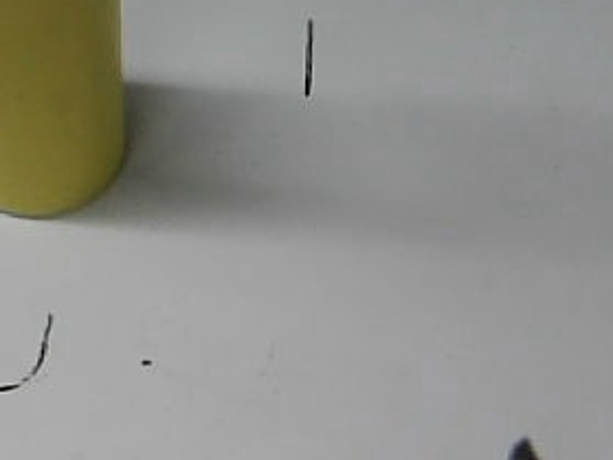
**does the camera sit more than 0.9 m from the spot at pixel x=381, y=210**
No.

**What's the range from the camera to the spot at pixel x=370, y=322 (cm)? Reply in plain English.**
The spot at pixel x=370, y=322 appears at a camera distance of 37.2 cm.

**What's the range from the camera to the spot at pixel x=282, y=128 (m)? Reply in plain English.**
Relative to the camera, the spot at pixel x=282, y=128 sits at a depth of 0.410 m.

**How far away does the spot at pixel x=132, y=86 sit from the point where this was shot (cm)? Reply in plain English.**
The spot at pixel x=132, y=86 has a depth from the camera of 41.1 cm.

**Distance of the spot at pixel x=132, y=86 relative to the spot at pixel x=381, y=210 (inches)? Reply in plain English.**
The spot at pixel x=381, y=210 and the spot at pixel x=132, y=86 are 4.2 in apart.

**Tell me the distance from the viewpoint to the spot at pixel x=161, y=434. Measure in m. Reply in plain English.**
From where the picture was taken, the spot at pixel x=161, y=434 is about 0.341 m away.

